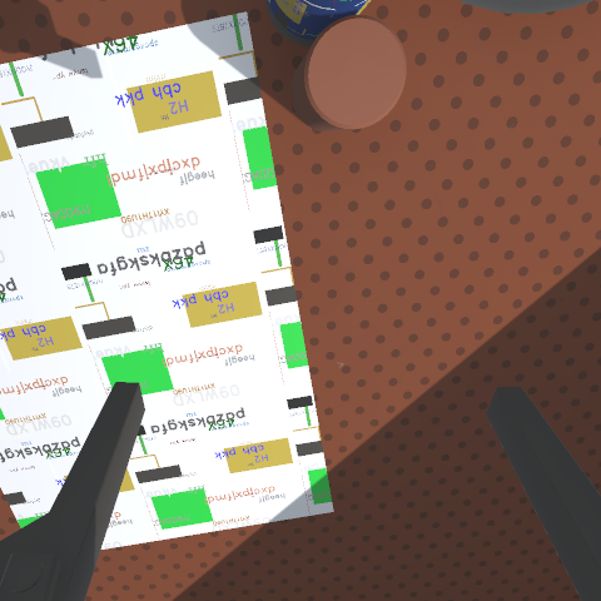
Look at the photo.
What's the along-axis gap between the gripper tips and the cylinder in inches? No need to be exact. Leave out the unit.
4
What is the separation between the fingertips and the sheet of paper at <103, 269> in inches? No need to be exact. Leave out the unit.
7
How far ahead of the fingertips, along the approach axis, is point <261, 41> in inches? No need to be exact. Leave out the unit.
7
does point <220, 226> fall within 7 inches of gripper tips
yes
